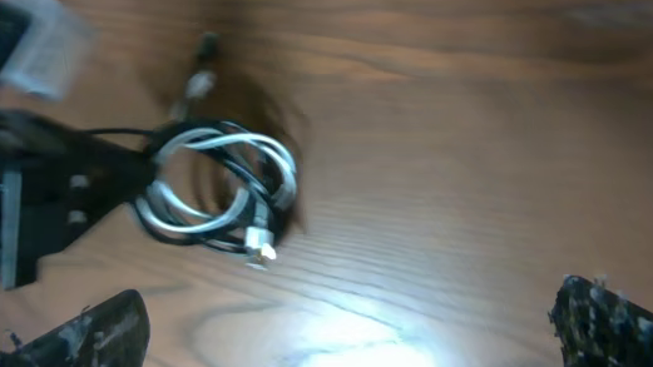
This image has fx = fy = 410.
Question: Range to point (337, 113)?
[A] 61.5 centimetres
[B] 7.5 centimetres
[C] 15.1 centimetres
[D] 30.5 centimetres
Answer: D

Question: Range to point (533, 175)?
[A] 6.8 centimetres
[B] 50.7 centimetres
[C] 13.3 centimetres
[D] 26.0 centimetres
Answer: D

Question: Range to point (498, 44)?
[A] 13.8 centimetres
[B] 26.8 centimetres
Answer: B

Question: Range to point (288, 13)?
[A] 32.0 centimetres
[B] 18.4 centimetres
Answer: A

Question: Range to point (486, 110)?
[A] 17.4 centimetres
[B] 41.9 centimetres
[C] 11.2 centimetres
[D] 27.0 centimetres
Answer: D

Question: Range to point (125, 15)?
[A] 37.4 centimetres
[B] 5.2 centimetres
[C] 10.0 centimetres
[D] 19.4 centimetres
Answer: A

